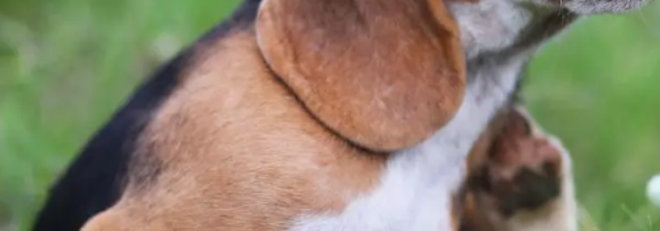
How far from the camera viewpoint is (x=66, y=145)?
5.18 meters

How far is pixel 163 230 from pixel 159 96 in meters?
0.38

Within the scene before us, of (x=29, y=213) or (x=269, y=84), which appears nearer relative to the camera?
(x=269, y=84)

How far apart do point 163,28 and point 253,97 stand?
7.91ft

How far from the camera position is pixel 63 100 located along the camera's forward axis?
550cm

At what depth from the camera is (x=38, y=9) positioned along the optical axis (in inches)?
254

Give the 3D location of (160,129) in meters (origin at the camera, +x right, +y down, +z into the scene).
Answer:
(-0.34, 0.03, 3.45)

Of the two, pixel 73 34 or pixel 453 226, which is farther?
pixel 73 34

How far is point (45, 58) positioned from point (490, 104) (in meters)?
2.46

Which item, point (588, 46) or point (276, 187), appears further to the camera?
point (588, 46)

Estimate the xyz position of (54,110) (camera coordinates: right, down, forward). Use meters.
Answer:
(-0.88, -0.02, 5.42)

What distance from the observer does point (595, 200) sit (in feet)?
16.2

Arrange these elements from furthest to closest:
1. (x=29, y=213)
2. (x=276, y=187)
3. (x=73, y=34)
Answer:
(x=73, y=34)
(x=29, y=213)
(x=276, y=187)

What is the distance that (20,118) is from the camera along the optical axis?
5276 millimetres

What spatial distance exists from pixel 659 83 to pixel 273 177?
2.71 meters

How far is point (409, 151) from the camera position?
11.4ft

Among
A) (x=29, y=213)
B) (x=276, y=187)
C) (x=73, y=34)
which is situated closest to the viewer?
(x=276, y=187)

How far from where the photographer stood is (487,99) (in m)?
3.62

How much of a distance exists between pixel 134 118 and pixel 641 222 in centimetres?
133

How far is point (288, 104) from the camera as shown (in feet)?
11.1

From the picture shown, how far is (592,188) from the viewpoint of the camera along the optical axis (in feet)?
17.0

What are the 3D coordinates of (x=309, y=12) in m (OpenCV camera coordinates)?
(-0.04, -0.21, 3.48)

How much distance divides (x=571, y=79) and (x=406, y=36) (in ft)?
8.13
